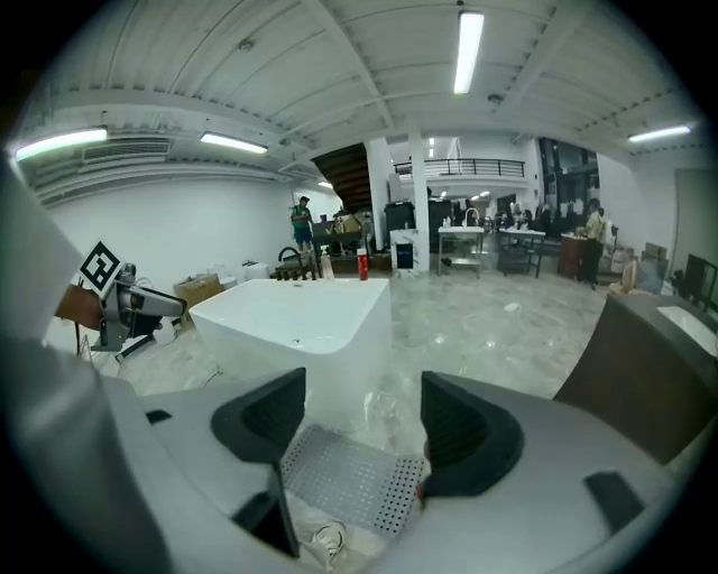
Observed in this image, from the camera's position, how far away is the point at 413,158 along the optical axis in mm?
2482

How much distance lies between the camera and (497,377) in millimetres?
836

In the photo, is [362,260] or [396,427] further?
[362,260]

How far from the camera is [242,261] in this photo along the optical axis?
3.290m

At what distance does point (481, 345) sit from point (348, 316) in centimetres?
114.7

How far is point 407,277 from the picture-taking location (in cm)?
283.0

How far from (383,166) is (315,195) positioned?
245.8 cm

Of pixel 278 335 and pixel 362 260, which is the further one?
pixel 362 260

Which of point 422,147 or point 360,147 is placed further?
point 360,147

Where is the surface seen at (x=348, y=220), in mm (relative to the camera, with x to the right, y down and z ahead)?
(-256, -1362, 3263)

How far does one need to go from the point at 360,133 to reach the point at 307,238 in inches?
101.94

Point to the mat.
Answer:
[349,478]

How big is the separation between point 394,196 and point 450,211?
5.930ft

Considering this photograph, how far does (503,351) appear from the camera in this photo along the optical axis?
3.343ft

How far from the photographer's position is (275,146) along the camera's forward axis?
8.220 ft

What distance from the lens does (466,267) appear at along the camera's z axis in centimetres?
311.6

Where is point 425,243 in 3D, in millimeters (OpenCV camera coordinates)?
(1149, -775, 2827)

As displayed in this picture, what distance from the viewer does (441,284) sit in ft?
7.914
